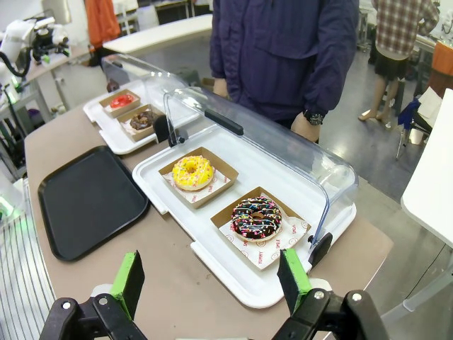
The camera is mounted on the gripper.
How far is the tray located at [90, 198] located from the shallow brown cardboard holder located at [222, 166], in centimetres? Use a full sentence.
As the crow flies, the tray located at [90, 198] to the shallow brown cardboard holder located at [222, 166] is 34.1 centimetres.
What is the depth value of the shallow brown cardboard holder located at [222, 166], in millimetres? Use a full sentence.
The camera sees the shallow brown cardboard holder located at [222, 166] at a depth of 590 millimetres.
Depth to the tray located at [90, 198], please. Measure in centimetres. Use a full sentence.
The distance between the lens and the tray located at [90, 198] is 57.6 centimetres.
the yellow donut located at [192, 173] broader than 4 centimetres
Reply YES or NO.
YES
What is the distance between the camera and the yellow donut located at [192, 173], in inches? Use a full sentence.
The yellow donut located at [192, 173] sits 22.3 inches from the camera.
